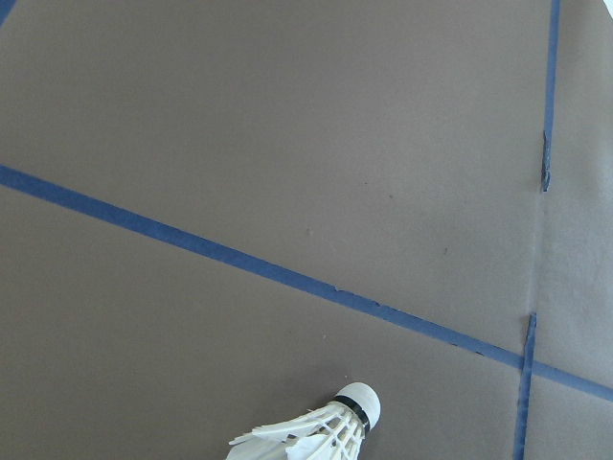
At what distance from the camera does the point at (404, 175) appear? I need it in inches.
13.1
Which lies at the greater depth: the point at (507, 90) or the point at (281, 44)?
point at (507, 90)
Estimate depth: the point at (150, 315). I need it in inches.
9.4
